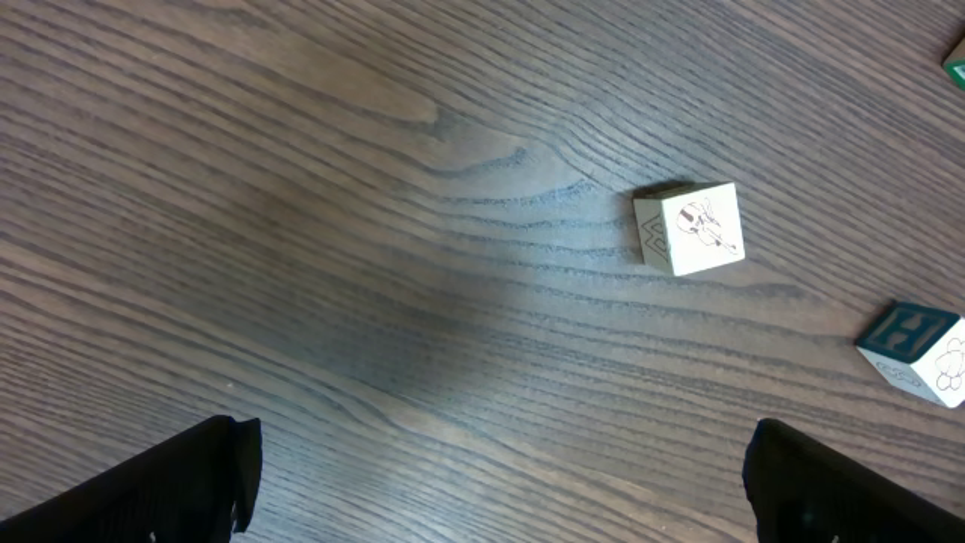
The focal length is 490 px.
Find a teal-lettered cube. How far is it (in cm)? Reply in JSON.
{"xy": [917, 352], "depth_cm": 21.1}
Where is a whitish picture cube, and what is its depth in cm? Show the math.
Pixel: (691, 228)
Edge pixels: (637, 235), (740, 221)
Apparent span = sqrt((740 - 637)**2 + (235 - 221)**2) = 104 px
True span ~ 4.1 cm
Depth = focal length * true span / apparent span = 490 * 4.1 / 104 = 19.3 cm
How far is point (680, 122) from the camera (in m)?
0.213
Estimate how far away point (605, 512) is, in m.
0.238
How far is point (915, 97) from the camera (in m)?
0.221
